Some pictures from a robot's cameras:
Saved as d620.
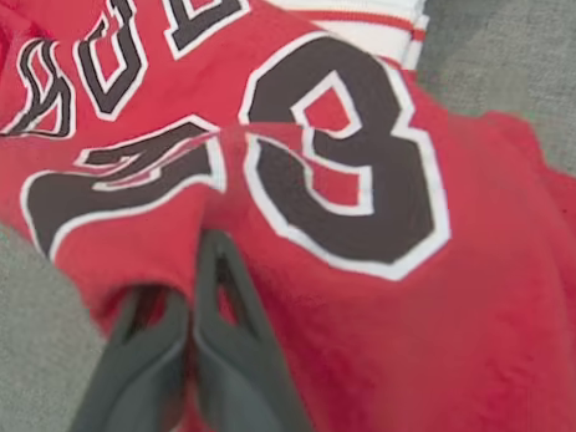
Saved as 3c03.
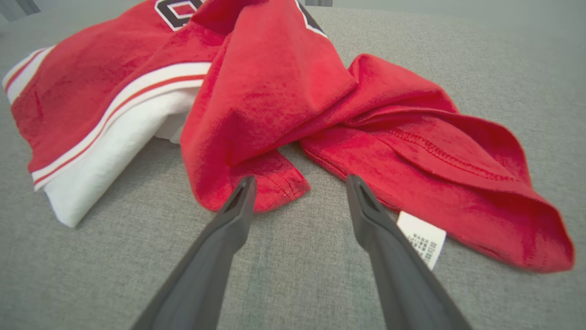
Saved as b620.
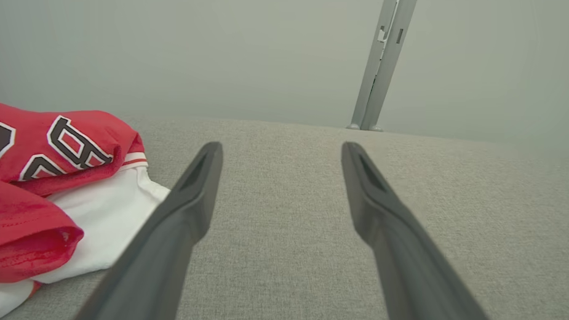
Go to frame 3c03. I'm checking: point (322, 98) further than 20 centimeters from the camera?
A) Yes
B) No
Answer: B)
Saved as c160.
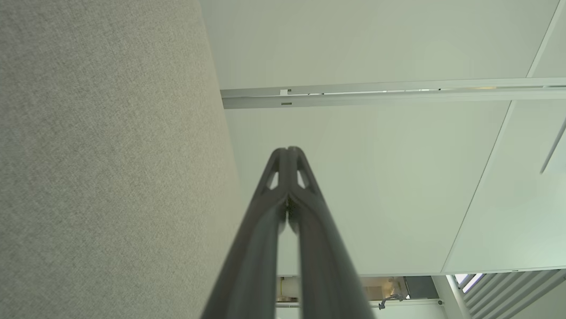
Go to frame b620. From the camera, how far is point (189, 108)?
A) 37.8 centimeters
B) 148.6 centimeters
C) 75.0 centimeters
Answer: C)
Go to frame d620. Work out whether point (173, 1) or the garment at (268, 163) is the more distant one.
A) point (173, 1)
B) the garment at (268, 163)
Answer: A)
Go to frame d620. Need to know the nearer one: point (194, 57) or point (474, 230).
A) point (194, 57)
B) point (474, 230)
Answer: B)
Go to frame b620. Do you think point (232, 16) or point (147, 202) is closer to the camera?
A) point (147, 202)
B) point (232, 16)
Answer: A)
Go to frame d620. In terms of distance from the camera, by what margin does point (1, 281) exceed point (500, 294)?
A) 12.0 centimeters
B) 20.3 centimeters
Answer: A)
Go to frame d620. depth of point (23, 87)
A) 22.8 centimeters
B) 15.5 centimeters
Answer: A)
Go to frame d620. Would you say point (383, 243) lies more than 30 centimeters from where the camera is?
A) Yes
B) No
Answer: B)
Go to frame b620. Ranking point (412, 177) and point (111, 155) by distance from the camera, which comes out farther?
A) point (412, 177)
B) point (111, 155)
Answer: A)
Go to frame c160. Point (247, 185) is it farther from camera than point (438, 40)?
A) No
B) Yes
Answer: B)
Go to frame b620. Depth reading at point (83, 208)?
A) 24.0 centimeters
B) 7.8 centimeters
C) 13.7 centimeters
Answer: A)
